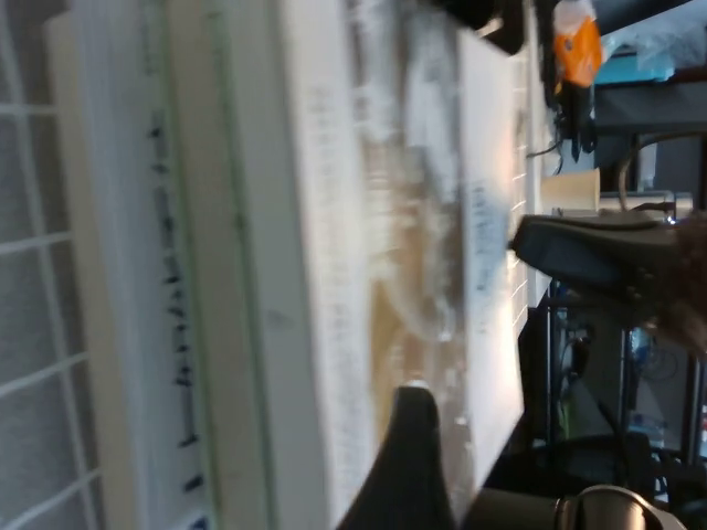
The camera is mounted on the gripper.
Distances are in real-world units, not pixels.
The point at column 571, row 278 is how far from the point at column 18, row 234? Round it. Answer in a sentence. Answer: The point at column 571, row 278 lies at a distance from the point at column 18, row 234 of about 11in.
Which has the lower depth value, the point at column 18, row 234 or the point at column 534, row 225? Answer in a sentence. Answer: In the comparison between the point at column 18, row 234 and the point at column 534, row 225, the closer to the camera is the point at column 18, row 234.
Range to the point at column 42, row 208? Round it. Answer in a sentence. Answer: The range from the camera to the point at column 42, row 208 is 7in.
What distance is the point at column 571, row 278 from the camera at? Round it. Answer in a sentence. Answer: The depth at the point at column 571, row 278 is 14in.
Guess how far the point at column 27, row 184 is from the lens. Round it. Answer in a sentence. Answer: The camera sees the point at column 27, row 184 at a depth of 7in.
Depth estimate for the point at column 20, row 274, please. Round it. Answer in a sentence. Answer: Seen from the camera, the point at column 20, row 274 lies at a depth of 7in.
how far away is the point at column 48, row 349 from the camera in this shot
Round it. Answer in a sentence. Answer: The point at column 48, row 349 lies at roughly 7in from the camera.
